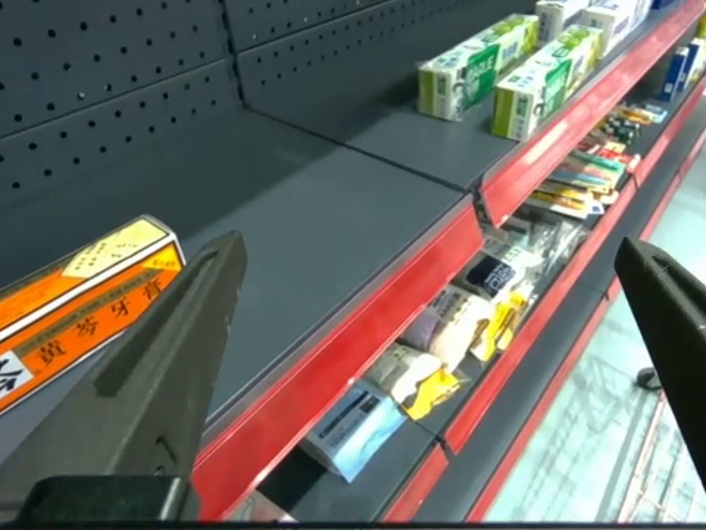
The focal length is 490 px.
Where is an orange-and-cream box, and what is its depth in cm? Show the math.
Location: (37, 331)
Endpoints: (11, 286), (66, 369)
Size in the image = sqrt((66 - 11)^2 + (369 - 286)^2) = 100 px
Actual size: about 5.6 cm
Depth = focal length * actual size / size in the image = 490 * 5.6 / 100 = 27.4 cm
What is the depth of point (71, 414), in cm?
7.8
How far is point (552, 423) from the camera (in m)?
1.27
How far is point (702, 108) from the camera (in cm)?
223.4
